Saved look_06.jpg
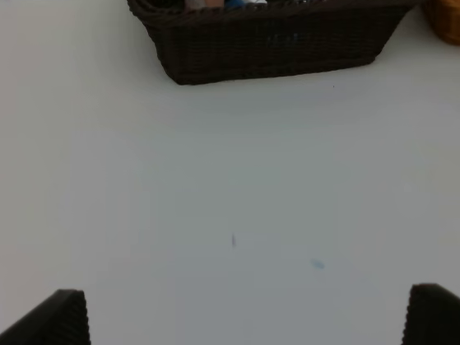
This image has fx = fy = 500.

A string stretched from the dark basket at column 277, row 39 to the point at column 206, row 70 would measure 75 millimeters.
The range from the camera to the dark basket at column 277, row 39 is 464 millimeters.
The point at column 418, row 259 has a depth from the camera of 381 millimeters.
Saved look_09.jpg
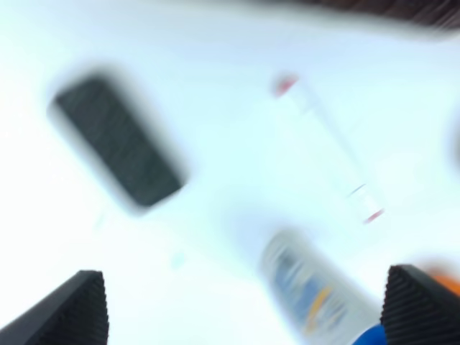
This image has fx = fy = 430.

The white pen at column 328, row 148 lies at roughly 370 millimeters from the camera.
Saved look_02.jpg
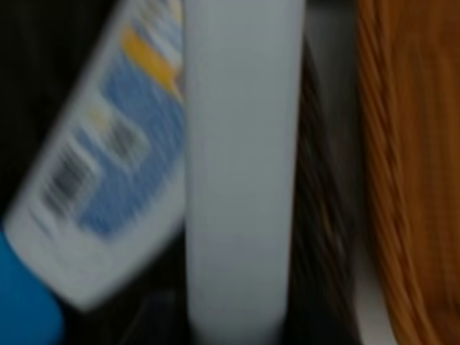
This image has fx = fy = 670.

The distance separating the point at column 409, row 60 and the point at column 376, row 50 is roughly 73 millimeters.
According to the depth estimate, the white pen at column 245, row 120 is 87 millimeters from the camera.
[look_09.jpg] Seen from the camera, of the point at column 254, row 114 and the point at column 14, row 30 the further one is the point at column 254, row 114.
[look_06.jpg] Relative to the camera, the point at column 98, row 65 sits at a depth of 521 millimeters.
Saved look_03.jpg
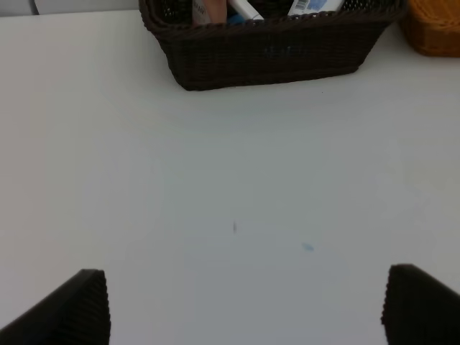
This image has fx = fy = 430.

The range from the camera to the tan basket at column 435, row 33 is 521 millimeters.
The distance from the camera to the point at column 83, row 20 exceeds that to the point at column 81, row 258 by 216 millimeters.
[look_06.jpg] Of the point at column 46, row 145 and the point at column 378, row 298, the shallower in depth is the point at column 378, row 298.
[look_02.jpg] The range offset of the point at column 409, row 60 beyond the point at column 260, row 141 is 272 millimeters.
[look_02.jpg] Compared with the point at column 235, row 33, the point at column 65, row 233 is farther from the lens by 203 millimeters.
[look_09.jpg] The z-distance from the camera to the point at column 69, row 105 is 306 millimeters.
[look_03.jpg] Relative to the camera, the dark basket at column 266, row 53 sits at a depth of 465 millimeters.
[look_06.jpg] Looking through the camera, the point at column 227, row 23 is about 432 millimeters away.
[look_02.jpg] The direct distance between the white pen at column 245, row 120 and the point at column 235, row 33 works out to 12 millimeters.
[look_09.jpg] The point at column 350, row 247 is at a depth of 407 millimeters.
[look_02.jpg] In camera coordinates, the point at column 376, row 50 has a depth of 296 millimeters.
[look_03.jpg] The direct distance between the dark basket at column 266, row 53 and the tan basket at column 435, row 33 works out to 216 millimeters.
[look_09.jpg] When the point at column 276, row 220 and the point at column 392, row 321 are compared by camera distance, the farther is the point at column 276, row 220.
